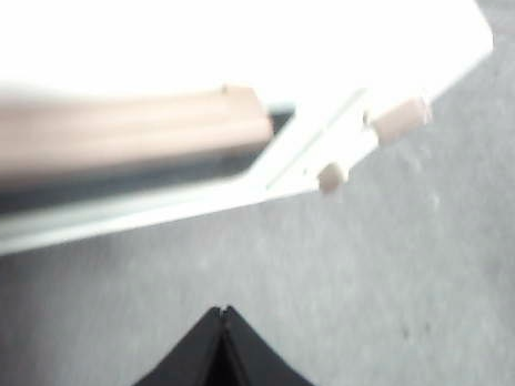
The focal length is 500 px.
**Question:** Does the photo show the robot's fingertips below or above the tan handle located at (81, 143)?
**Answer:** In the photo, the robot's fingertips are below the tan handle located at (81, 143).

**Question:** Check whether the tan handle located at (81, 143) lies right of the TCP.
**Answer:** No.

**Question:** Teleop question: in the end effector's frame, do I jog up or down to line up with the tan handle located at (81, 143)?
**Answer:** In the gripper frame, the vertical direction toward the tan handle located at (81, 143) is up.

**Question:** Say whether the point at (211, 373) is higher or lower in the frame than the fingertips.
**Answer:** The point at (211, 373) is lower in the frame.

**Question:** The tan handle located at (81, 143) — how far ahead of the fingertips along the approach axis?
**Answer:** Depth-wise, along the approach, the tan handle located at (81, 143) lies in front of the fingers by 6.8 centimeters.

